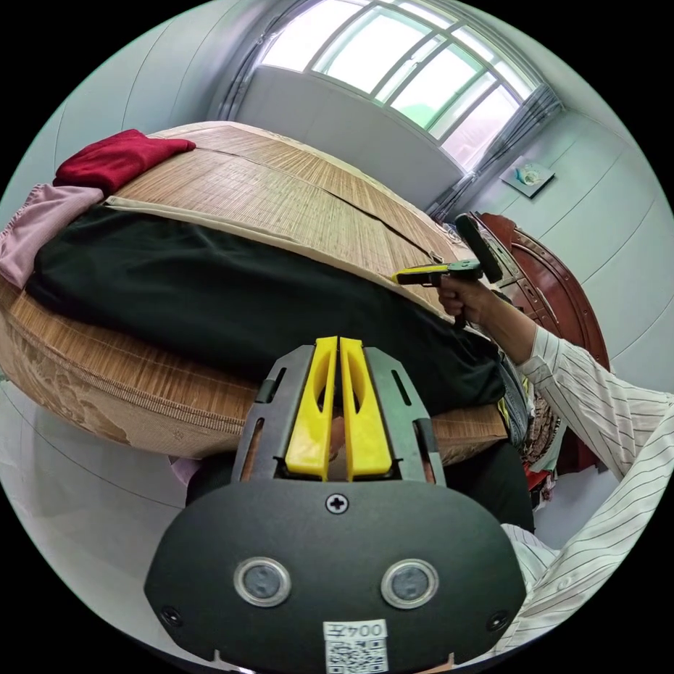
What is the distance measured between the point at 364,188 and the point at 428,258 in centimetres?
60.2

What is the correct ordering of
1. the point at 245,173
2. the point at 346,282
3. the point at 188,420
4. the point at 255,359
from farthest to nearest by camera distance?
the point at 245,173
the point at 346,282
the point at 255,359
the point at 188,420

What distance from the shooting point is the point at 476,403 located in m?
0.41

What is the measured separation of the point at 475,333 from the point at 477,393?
0.20 meters

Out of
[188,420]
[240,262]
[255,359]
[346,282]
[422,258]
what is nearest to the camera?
[188,420]

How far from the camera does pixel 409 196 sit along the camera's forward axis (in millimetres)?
2142

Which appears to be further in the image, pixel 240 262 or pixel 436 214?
pixel 436 214

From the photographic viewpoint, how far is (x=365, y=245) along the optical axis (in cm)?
57.2

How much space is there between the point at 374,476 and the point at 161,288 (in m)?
0.29

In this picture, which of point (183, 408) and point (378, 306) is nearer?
point (183, 408)

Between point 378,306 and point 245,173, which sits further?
point 245,173

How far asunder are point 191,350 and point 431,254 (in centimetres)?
99.0

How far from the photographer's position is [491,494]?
0.33 metres

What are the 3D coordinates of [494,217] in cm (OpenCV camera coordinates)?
(169.2, -130.5, 158.6)

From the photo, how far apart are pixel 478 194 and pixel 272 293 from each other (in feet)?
10.12

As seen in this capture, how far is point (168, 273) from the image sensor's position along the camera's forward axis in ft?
0.68

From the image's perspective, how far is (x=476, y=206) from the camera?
1928 millimetres

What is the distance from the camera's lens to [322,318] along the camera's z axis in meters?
0.30

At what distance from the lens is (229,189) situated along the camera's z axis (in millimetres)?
397

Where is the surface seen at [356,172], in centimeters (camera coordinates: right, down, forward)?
(14.3, -120.9, 121.4)

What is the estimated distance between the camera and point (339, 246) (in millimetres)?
490

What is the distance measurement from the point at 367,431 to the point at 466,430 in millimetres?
446

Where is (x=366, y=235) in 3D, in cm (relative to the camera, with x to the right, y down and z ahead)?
(9.4, -32.8, 61.3)
